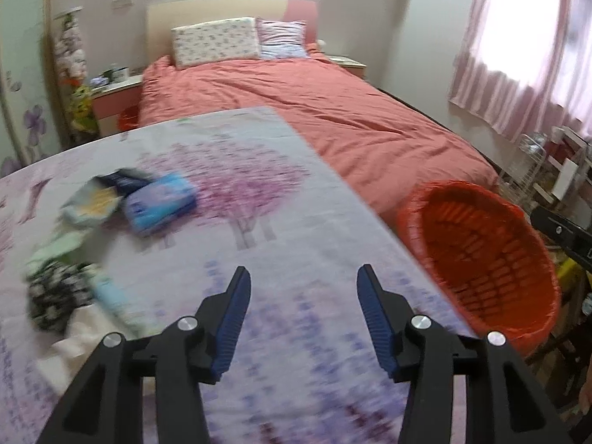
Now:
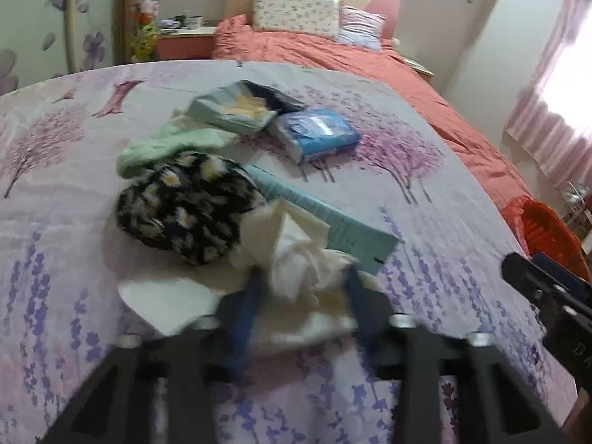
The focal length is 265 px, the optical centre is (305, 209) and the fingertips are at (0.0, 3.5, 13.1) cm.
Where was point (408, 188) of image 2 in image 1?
[247, 231]
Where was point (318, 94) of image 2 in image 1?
[183, 150]
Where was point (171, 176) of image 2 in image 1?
[34, 290]
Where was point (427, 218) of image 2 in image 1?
[260, 261]
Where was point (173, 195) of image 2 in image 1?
[42, 300]
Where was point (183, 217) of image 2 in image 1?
[52, 312]
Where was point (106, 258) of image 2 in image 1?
[35, 336]
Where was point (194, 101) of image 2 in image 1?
[62, 209]
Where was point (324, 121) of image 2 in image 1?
[160, 191]
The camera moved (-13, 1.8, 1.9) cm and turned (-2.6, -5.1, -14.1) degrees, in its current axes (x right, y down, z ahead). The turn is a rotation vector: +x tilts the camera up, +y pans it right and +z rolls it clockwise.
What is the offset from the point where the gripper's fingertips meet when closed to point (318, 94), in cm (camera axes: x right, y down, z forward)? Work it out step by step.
Match in image 1: (183, 150)
Lens distortion: too large to triangulate
Depth by eye ≈ 32.4 cm
Right of the camera ≈ 1.7 cm
Down from the camera ≈ -15.0 cm
From the fingertips = (right, down, depth) − fingertips = (1.7, -15.0, 32.4) − (0.0, 3.5, 13.1) = (1.7, -18.5, 19.3) cm
Between the fingers? no
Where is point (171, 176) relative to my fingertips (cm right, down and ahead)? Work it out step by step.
Match in image 1: (34, 290)
Lens distortion: too large to triangulate
Depth by eye ≈ 11.3 cm
Right of the camera ≈ -6.3 cm
Down from the camera ≈ -1.5 cm
From the fingertips = (right, down, depth) − fingertips = (-6.3, -1.5, 11.3) − (0.0, 3.5, 13.1) = (-6.3, -5.0, -1.8) cm
Between the fingers? no
